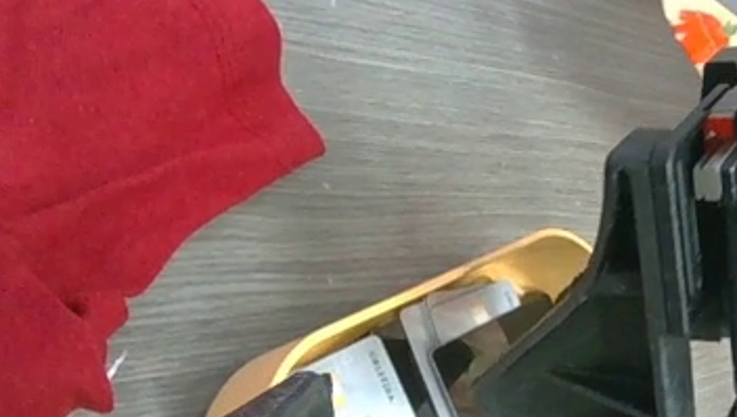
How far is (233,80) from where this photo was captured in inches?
12.68

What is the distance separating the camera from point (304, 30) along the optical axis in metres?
0.362

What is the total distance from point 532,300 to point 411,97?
9.9cm

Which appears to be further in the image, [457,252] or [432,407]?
[457,252]

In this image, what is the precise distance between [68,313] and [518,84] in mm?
264

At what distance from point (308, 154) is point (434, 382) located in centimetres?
9.2

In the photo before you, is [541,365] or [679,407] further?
[541,365]

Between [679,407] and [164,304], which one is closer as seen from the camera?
[679,407]

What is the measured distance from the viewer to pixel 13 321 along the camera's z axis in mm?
235

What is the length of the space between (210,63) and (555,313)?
145 mm

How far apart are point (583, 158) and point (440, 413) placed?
0.190 meters

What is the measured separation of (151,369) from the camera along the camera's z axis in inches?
10.86

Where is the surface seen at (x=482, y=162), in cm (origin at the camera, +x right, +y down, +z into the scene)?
(5.2, -2.0, 40.4)

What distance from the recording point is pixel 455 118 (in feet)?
1.318

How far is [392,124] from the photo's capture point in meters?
0.376

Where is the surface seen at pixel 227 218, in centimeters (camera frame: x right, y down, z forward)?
(-4.4, 0.4, 31.1)

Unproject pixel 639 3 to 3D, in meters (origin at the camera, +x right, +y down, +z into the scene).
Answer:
(0.169, -0.128, 0.554)

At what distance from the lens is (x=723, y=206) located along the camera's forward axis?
0.687 ft

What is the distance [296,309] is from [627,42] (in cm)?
30.6

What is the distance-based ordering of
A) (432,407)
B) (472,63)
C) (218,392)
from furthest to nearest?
(472,63) > (432,407) > (218,392)

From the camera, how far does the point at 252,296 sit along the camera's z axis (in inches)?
12.05

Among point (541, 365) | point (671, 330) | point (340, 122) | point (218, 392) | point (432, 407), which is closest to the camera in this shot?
point (671, 330)

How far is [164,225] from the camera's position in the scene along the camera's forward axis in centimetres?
28.1
